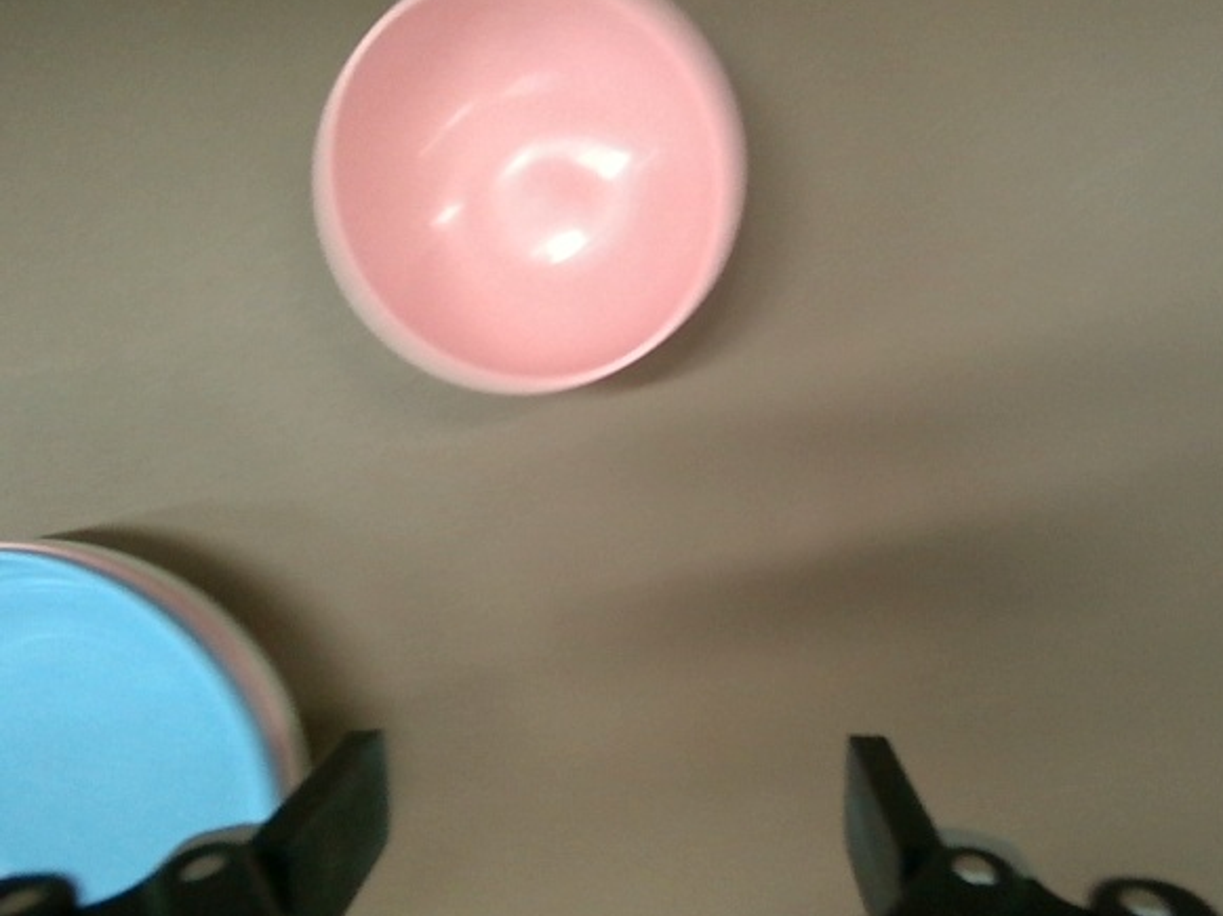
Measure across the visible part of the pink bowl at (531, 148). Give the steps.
True size ≈ 13.7 cm
Opposite edges: (378, 23), (679, 323)
Apparent size = √((679 − 378)² + (323 − 23)²) = 425 px
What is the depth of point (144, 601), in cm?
28.4
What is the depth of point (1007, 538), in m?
0.329
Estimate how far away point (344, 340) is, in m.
0.325
